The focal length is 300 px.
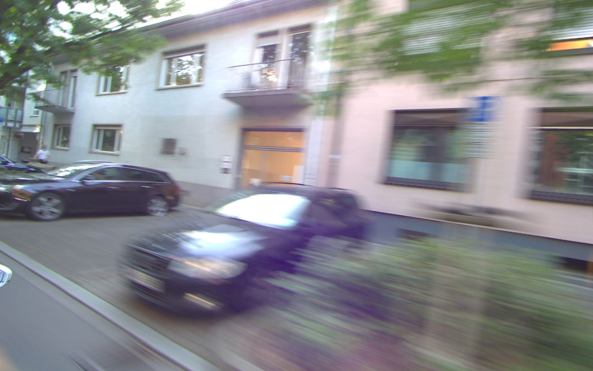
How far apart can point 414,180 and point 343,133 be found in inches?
94.2

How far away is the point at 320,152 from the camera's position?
9469 millimetres

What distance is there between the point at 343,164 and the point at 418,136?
7.20 feet

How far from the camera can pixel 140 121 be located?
14592 millimetres

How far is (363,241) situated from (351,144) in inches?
142

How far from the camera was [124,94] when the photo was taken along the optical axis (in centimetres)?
1546

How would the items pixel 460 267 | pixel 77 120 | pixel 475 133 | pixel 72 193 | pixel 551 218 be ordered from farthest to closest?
pixel 77 120
pixel 72 193
pixel 551 218
pixel 475 133
pixel 460 267

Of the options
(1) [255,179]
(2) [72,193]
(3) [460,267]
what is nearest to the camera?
(3) [460,267]

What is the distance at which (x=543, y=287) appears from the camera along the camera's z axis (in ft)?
10.9

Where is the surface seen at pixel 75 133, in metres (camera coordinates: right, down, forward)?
(-13.06, -3.41, 17.91)

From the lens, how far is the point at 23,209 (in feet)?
21.8

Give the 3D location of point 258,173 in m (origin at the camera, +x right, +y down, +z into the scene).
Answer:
(-1.63, -0.79, 12.56)

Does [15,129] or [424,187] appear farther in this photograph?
[15,129]

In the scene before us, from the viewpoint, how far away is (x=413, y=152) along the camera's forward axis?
862cm

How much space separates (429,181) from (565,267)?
3.28 metres

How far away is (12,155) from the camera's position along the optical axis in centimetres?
2331

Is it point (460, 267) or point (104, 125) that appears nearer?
point (460, 267)

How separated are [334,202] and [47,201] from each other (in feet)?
21.7

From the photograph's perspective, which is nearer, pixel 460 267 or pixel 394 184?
pixel 460 267

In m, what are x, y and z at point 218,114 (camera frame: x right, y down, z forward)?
(-3.11, -2.97, 11.90)

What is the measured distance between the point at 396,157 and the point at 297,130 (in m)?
3.31

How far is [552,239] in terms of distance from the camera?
6.46 metres

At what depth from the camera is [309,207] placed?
455 cm
